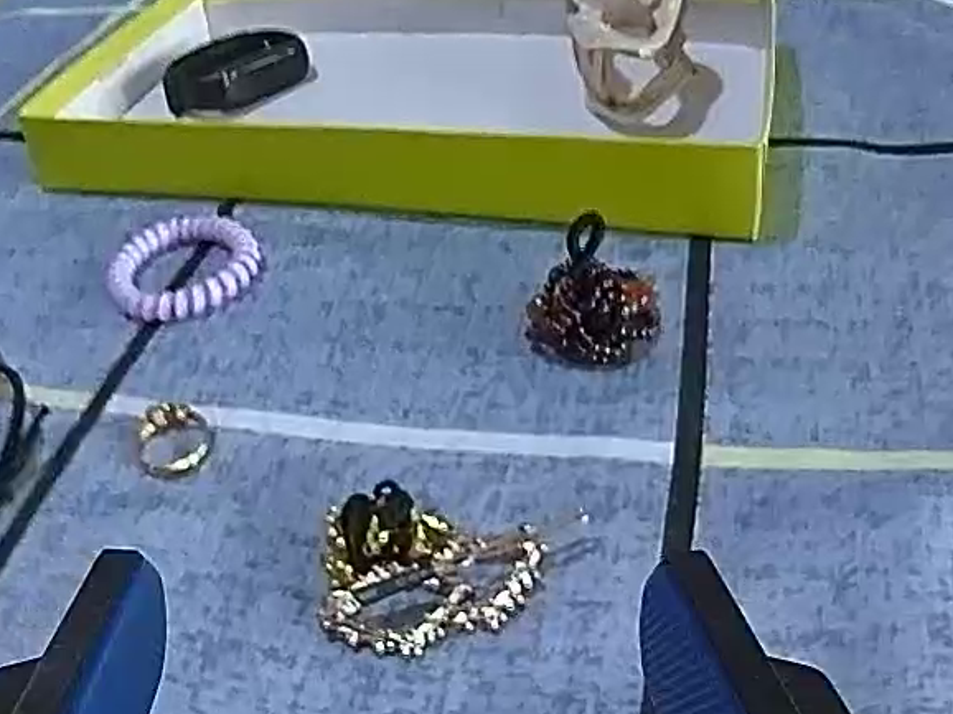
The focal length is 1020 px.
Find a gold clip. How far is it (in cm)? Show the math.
Pixel: (426, 576)
Edges: (320, 624), (546, 563)
Apparent span = √((546 − 320)² + (624 − 563)²) = 234 px
True span ≈ 5.1 cm
Depth = focal length × true span / apparent span = 1020 × 5.1 / 234 = 22.2 cm
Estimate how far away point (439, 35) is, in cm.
45.1
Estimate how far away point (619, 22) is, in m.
0.36
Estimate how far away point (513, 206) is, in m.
0.32
